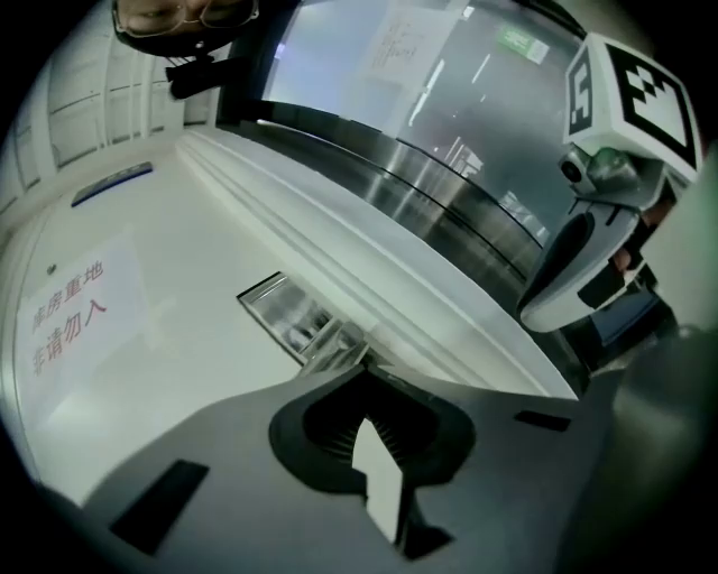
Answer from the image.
The distance between the lens and the point at (x=481, y=281) is 41 centimetres.
Ranking the point at (x=254, y=252) and the plate located at (x=288, y=317) by depth, the farther comes out as the point at (x=254, y=252).
The distance from the camera to the point at (x=217, y=320) is 15 centimetres.
Along the camera's viewing axis, the point at (x=334, y=251) is 23 centimetres out.
From where the picture was taken, the point at (x=239, y=276) is about 19 centimetres away.
